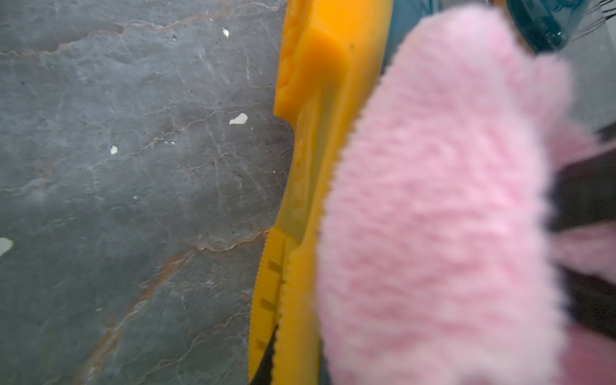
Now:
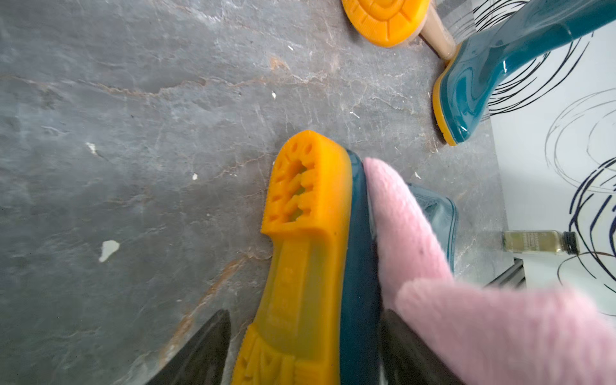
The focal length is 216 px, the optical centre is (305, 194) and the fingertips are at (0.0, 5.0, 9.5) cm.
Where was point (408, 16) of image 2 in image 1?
out of view
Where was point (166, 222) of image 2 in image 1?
[75, 211]
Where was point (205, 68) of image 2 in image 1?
[121, 11]
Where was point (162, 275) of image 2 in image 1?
[74, 278]
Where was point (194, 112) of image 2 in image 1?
[109, 68]
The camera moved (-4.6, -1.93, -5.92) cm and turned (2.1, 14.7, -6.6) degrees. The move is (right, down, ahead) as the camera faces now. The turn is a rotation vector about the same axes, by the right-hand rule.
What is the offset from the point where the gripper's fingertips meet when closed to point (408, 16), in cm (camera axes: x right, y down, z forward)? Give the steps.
In image 1: out of view, so can't triangulate
Depth ~ 20.4 cm
Right of the camera ~ 9.8 cm
Down from the camera ~ -15.9 cm
Offset = (right, down, depth) - fingertips = (9.8, -15.9, 20.4) - (0.0, 5.0, 9.5) = (9.8, -20.9, 10.9) cm
Between the fingers? no
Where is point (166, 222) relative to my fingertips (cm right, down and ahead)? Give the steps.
In image 1: (75, 211)
Lens distortion: small
With the camera's turn undone = (75, 211) rotated by (-2.1, -14.7, 6.6) degrees = (-95, 186)
Parallax in x = -95 - 166 = -261 px
Pixels from centre = -95 - 305 = -400 px
Depth = (focal length * move right - pixels from centre * move ahead) / parallax = (216 * (-4.6) - (-400) * (-5.92)) / (-261) = (-993.6 - 2368) / (-261) = -3361.6 / (-261) = 12.9 cm
Right of the camera = (x - centre x) * depth / focal length = (166 - 305) * 12.9 / 216 = -8.3 cm
Down from the camera = (y - centre y) * depth / focal length = (222 - 194) * 12.9 / 216 = 1.7 cm
Offset = (right, down, depth) - fingertips = (-8.3, 1.7, 12.9) - (0.0, 5.0, 9.5) = (-8.3, -3.3, 3.4) cm
Between the fingers? no
